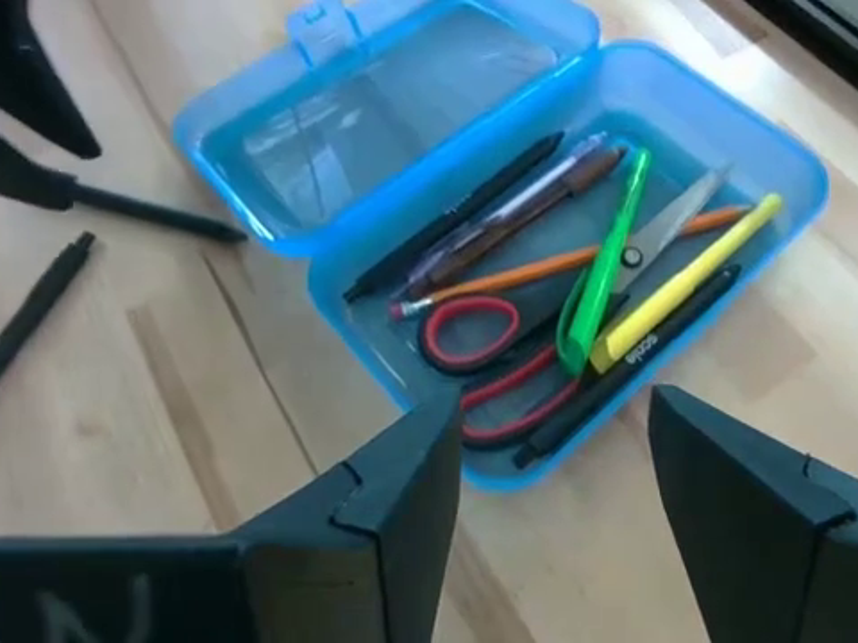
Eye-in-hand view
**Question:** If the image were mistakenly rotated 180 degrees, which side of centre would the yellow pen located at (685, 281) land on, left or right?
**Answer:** left

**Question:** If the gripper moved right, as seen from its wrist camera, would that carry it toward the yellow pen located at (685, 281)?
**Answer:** yes

